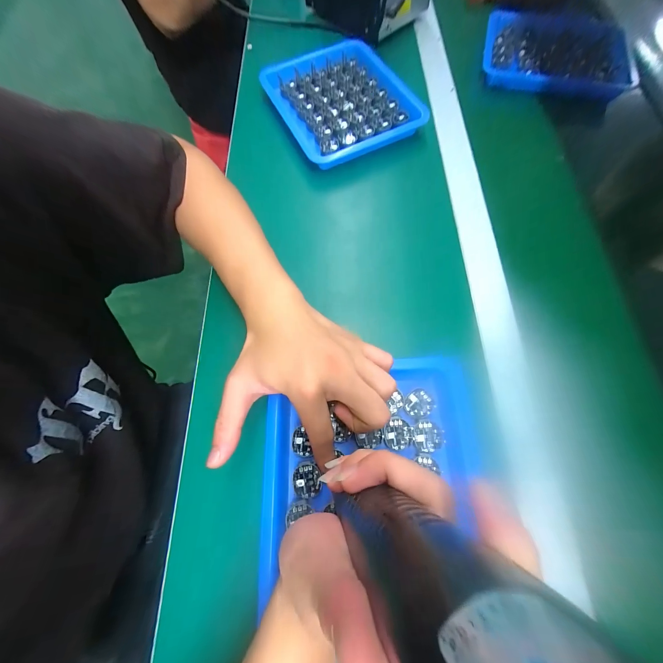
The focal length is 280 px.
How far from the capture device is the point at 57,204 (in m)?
0.18

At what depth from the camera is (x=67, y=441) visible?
0.687 ft

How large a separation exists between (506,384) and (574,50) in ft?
2.82

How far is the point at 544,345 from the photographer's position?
874mm

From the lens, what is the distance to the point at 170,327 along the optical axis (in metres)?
1.05

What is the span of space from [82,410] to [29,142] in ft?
0.60

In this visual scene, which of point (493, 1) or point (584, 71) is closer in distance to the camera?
point (584, 71)

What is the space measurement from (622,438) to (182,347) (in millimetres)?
1414

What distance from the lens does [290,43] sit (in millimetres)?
561

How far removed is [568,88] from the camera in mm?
454

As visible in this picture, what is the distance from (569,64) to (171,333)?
1236mm

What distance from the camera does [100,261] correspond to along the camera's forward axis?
22.8 centimetres

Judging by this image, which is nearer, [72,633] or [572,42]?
[72,633]

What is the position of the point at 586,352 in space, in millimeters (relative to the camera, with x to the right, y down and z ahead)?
(754, 62, 831)

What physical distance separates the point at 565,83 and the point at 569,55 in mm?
49

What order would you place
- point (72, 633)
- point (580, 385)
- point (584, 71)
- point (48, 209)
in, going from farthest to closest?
point (580, 385)
point (584, 71)
point (72, 633)
point (48, 209)

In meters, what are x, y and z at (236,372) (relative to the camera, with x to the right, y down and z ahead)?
(-0.077, 0.033, 0.227)

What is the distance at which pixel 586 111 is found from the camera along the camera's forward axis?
48.2 cm

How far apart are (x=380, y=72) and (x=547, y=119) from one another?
0.32 m

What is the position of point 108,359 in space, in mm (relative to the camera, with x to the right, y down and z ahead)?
(-198, 25, 250)

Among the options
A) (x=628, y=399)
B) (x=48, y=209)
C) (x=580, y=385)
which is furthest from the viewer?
(x=580, y=385)

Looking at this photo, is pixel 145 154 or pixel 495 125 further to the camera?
pixel 495 125

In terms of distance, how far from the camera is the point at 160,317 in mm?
1031
